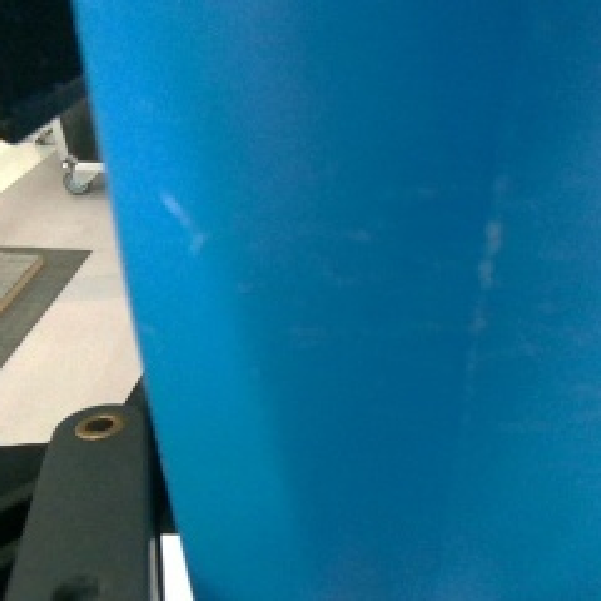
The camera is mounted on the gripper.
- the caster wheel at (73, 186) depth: 2009 millimetres.
